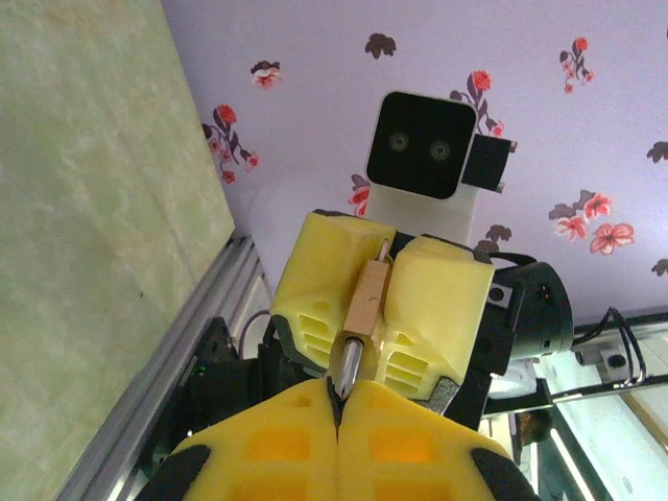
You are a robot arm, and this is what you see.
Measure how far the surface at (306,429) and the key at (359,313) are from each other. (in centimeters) approximately 3 cm
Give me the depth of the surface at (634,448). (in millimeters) approximately 3075 mm
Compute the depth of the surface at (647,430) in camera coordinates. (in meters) approximately 3.08 m
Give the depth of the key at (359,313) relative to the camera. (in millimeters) approximately 99 mm
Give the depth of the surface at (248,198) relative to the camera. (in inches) approximately 26 in
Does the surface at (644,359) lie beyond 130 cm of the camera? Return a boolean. false
